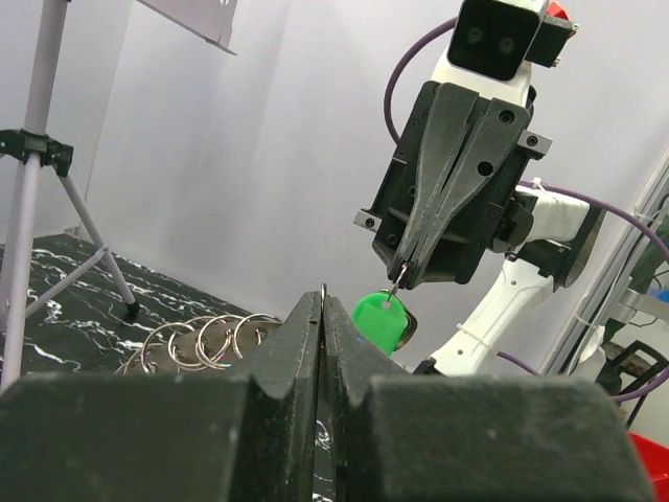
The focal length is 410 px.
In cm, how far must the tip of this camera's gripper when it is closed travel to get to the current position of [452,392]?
11.7

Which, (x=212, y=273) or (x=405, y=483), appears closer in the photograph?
(x=405, y=483)

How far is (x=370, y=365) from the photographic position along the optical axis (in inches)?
3.27

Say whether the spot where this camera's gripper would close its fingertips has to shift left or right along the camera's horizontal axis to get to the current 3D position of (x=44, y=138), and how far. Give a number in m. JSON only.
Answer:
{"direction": "left", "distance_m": 0.294}

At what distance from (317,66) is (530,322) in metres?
0.626

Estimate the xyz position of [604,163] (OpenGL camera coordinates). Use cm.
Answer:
(47.7, 15.6, -69.5)

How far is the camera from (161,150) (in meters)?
0.840

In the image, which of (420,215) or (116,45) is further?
(116,45)

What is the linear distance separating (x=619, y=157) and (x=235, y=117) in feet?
2.257

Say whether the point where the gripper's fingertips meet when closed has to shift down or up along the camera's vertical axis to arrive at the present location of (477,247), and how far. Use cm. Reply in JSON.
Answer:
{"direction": "up", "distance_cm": 2.2}

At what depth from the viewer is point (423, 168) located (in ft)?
0.671

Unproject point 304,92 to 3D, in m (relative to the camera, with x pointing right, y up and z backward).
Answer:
(-0.041, 0.297, -0.751)

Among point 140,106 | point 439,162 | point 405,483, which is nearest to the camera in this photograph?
point 405,483

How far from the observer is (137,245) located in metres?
0.898

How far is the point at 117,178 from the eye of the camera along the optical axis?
2.885ft

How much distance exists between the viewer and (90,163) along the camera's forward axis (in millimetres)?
883

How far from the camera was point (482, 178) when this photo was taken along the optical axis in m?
0.203

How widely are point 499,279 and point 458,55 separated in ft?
1.285

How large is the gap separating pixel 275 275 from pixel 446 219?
0.679 m

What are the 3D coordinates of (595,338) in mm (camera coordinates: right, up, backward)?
(491, -153, -740)

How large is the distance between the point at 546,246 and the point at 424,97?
386mm

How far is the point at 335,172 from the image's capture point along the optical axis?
0.774 meters

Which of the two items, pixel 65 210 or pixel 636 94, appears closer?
pixel 636 94

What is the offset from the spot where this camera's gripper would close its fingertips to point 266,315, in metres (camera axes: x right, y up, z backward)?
(-0.121, -0.105, -0.680)

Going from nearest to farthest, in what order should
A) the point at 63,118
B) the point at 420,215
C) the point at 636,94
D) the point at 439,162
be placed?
the point at 420,215
the point at 439,162
the point at 636,94
the point at 63,118

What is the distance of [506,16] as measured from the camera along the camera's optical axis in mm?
211

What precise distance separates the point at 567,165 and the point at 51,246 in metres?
0.975
